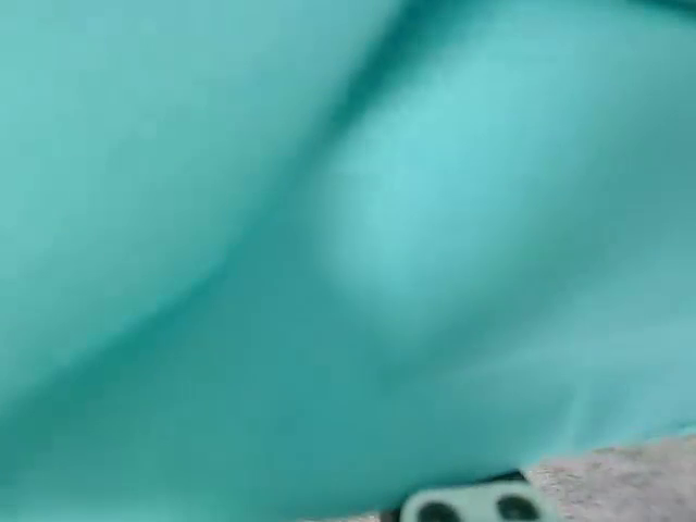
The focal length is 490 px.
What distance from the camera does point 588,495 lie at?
16.4cm
